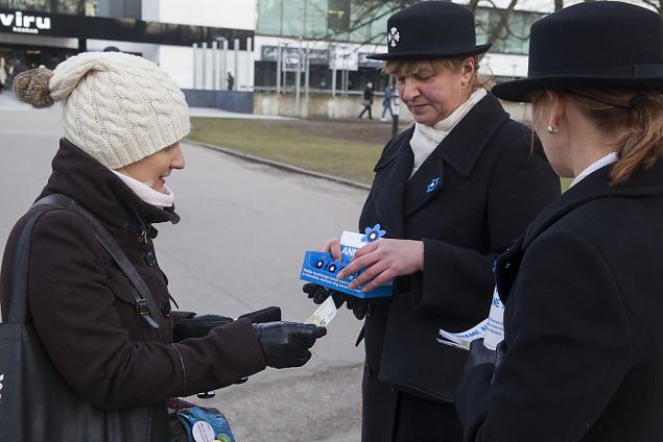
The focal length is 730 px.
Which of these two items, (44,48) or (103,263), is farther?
(44,48)

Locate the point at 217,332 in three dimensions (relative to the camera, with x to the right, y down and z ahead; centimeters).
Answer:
(-33, 32, 209)

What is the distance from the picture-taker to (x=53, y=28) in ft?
141

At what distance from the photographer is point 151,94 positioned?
2.04 meters

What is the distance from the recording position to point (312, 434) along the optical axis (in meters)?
4.22

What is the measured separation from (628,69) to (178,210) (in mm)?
8950

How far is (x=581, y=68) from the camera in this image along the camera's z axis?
150cm

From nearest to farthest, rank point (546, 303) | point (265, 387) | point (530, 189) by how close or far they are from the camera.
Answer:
1. point (546, 303)
2. point (530, 189)
3. point (265, 387)

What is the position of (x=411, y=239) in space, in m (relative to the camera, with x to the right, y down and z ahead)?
(0.28, 0.06, 2.54)

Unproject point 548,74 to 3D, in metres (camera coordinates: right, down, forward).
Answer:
(0.46, -0.31, 1.55)

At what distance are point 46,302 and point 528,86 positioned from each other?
4.07 ft

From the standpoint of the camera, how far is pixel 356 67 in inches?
1585

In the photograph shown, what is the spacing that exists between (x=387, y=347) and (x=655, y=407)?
1.16 meters

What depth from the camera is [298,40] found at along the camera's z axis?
3512 centimetres

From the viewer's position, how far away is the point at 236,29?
139 feet

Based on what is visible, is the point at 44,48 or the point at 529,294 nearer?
the point at 529,294

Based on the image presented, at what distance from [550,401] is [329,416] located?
3.18m

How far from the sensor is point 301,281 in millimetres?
7086

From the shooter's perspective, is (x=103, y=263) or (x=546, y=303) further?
(x=103, y=263)

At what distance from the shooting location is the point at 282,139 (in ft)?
71.8

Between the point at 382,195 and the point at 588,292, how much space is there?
135cm

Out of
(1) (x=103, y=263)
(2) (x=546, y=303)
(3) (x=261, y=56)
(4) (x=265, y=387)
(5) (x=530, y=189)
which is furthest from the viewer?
(3) (x=261, y=56)

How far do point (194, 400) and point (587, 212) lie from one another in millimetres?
3598
